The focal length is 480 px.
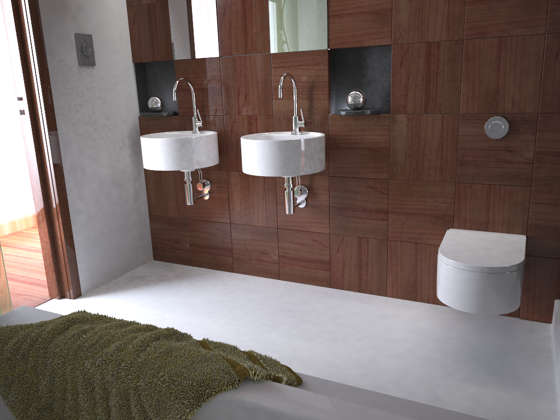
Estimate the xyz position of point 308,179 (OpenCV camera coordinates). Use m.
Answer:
(0.15, -0.16, 2.61)

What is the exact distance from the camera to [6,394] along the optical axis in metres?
1.17

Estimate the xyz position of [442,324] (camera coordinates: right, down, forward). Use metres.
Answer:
(0.76, 0.53, 2.27)

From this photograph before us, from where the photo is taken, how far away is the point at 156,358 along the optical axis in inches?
43.6

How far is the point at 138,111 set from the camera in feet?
9.91

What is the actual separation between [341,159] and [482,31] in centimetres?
86

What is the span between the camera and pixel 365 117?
2.39 m

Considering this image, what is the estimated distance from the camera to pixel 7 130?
3928 mm

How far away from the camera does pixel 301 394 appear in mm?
1000

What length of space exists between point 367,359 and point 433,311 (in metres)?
0.56

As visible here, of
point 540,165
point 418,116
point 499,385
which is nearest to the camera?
point 499,385

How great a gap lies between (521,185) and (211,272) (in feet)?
5.89

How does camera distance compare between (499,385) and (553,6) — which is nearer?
(499,385)

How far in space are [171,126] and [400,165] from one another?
1.39 meters

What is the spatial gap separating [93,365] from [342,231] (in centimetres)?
167

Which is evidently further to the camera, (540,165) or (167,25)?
(167,25)

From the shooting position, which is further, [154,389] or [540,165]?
[540,165]

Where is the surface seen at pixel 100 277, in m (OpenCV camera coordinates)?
(-1.05, 0.40, 2.85)

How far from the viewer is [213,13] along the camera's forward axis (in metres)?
2.62

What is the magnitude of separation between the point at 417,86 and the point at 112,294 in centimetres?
196

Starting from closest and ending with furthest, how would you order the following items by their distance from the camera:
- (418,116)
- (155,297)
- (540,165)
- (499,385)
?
(499,385) → (540,165) → (418,116) → (155,297)

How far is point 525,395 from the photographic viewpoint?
5.69 feet

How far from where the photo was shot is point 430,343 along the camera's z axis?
6.90 ft
